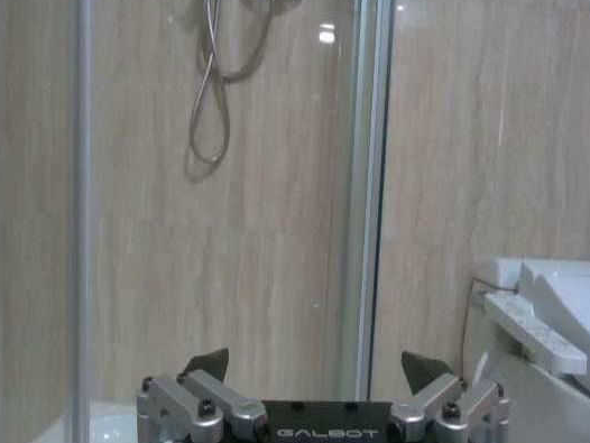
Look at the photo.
Depth-wise, of pixel (77,360) and pixel (177,294), the nearer is pixel (77,360).
From the lens, pixel (529,279) is about 908 millimeters away.
The estimated depth of pixel (550,101) from the camera is 1170 millimeters.
The Euclidean distance from pixel (441,241) to pixel (550,101) measures 489 millimeters.
In this image, the depth of pixel (158,164) is roughly 1121 millimeters.
Measured from the camera, pixel (441,241) is 1157 millimeters away.
